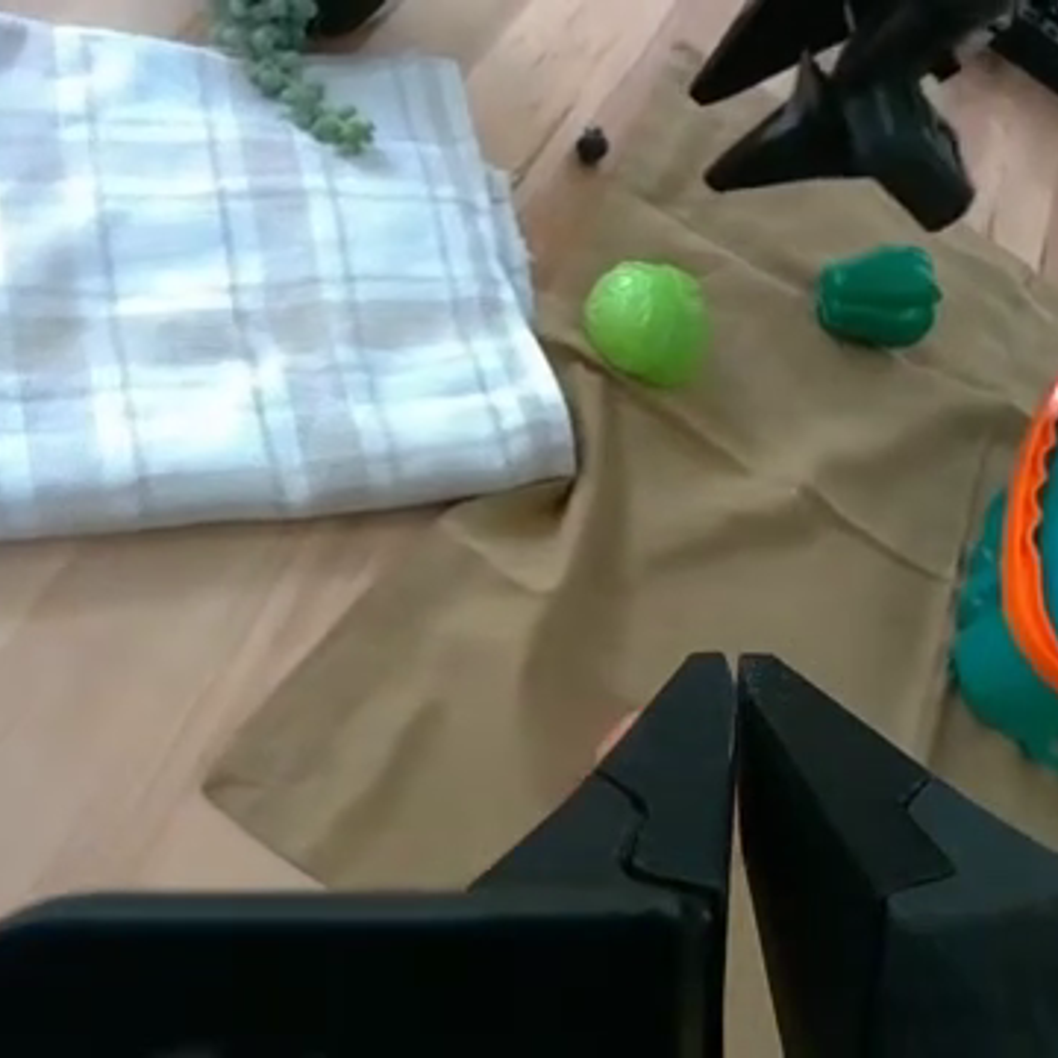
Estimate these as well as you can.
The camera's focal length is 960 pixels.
- Okay, the green ball at (645,310) versus the white towel at (98,312): which one's closer to the camera?
= white towel
- how wide would u say the green ball at (645,310) is
(in mm) Just the number.
= 48
